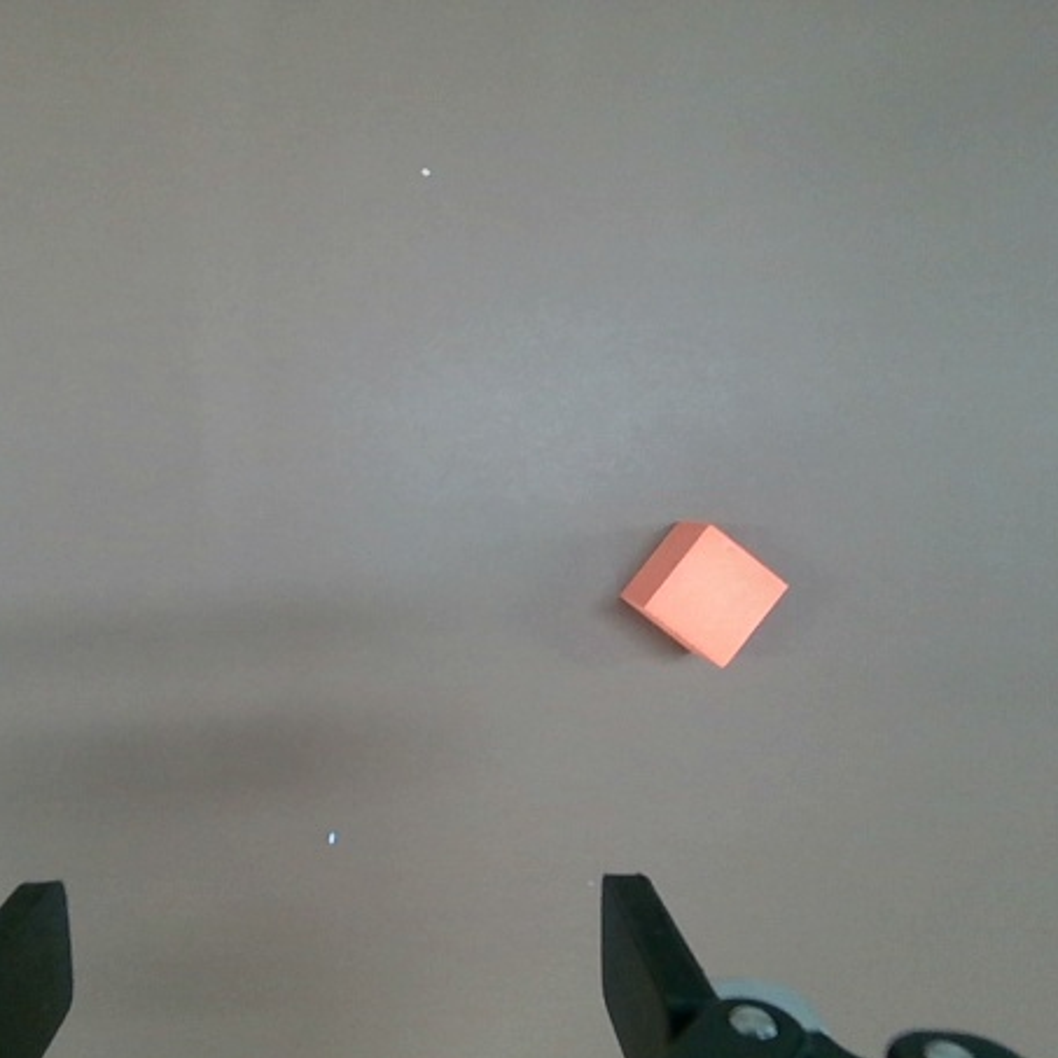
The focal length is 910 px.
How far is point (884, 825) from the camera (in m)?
0.59
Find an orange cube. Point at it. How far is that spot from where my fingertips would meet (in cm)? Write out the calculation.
Where the fingertips would meet: at (336, 893), depth ≈ 16.4 cm
Orange cube: at (706, 592), depth ≈ 51.7 cm
Ahead = object depth - fingertip depth = 51.7 - 16.4 = 35.3 cm
Right of the fingertips ≈ 18.9 cm
Down from the fingertips ≈ -4.4 cm
Straight-line distance = sqrt(ahead^2 + right^2 + down^2) = sqrt(35.3^2 + 18.9^2 + (-4.4)^2) = 40.3 cm
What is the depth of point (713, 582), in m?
0.52
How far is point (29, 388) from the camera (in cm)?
57.2
